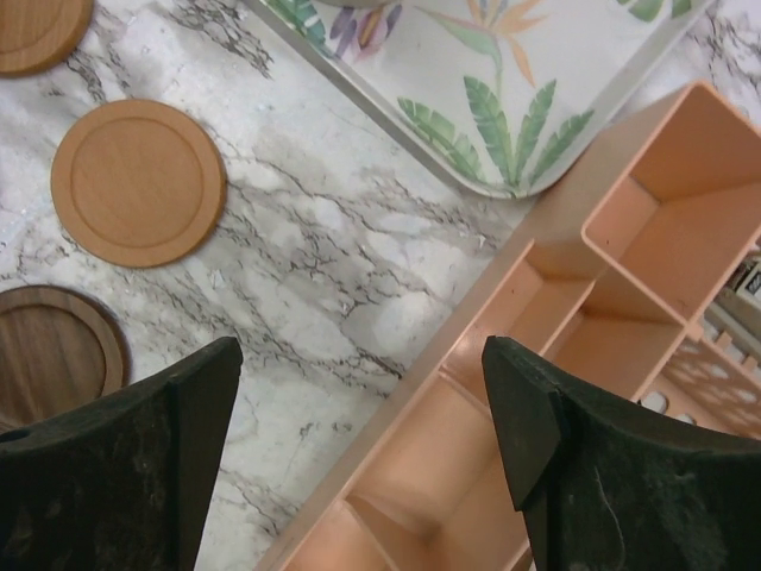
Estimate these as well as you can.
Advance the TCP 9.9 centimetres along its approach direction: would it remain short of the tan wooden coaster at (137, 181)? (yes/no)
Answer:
yes
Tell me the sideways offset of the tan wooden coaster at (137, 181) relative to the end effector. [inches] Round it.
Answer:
left by 5 inches
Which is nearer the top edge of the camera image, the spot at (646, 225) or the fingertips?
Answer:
the spot at (646, 225)
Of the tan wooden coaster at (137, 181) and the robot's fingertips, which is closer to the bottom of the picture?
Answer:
the robot's fingertips
